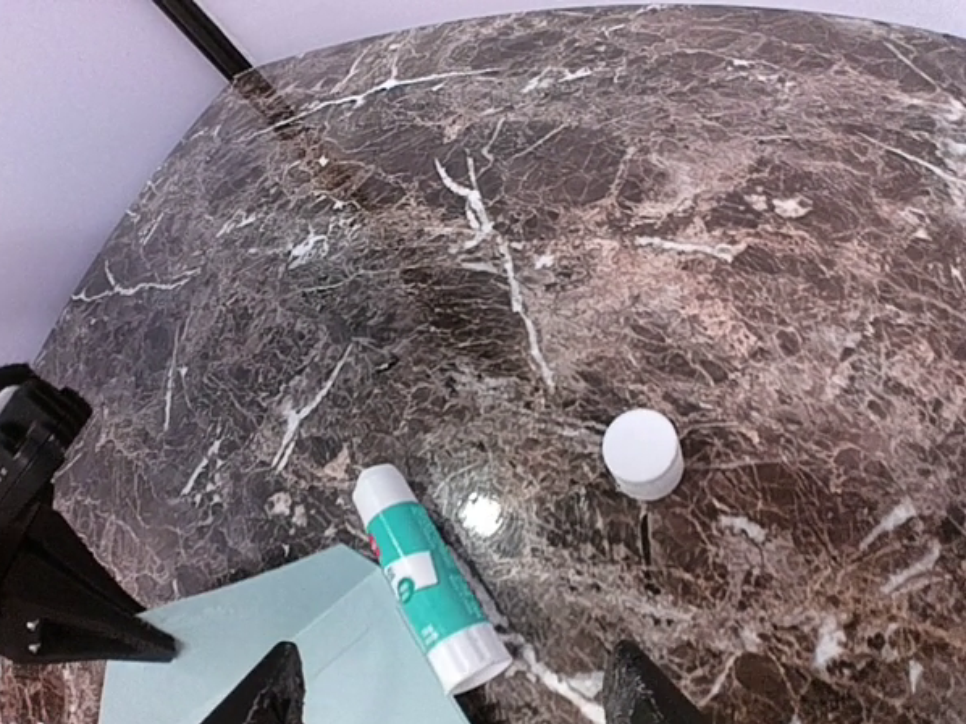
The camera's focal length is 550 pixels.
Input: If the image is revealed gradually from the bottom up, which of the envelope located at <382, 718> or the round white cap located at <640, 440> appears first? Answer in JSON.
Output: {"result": "the envelope"}
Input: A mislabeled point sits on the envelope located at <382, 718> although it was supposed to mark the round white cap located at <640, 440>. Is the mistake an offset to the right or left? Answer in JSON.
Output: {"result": "left"}
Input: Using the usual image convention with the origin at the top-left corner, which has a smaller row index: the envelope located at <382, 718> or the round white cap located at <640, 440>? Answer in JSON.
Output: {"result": "the round white cap"}
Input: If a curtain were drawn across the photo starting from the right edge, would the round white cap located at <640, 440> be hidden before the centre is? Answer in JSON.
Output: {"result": "yes"}
